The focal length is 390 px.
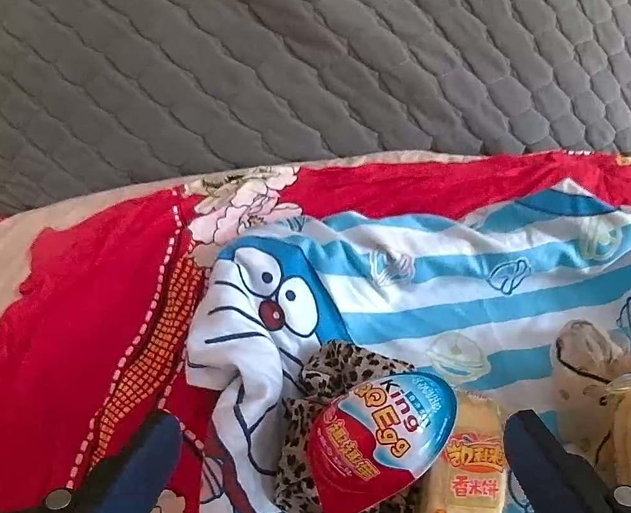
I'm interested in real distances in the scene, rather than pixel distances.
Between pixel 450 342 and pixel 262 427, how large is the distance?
12.9 cm

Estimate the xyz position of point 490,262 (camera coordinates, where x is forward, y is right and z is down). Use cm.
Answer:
(23.8, 11.4, 0.2)

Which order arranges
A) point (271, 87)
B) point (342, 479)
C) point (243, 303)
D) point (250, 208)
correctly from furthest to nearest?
1. point (271, 87)
2. point (250, 208)
3. point (243, 303)
4. point (342, 479)

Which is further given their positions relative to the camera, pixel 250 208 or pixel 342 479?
pixel 250 208

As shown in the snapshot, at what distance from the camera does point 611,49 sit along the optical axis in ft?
1.212

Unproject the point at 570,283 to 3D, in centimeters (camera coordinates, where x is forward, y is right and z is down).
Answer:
(23.8, 18.1, 1.5)

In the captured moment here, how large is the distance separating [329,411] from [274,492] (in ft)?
0.188

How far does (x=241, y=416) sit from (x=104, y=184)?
1.284 feet

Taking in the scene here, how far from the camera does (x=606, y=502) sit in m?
0.053

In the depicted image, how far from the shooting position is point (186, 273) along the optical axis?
282mm

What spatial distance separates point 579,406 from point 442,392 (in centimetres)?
8.4

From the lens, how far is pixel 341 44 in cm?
37.6

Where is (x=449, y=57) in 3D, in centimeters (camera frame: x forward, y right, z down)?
(38.8, 14.6, -23.1)

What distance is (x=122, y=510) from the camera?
0.226ft

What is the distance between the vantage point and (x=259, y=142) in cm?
43.3

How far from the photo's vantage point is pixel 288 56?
0.382m

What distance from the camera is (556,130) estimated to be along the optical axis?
0.438 metres

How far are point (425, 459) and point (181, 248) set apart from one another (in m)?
0.236

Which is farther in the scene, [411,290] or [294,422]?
[411,290]

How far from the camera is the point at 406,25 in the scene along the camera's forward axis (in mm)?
367

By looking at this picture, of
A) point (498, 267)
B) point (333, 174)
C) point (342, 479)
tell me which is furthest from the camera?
point (333, 174)

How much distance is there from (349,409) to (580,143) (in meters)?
0.519

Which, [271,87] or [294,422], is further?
[271,87]
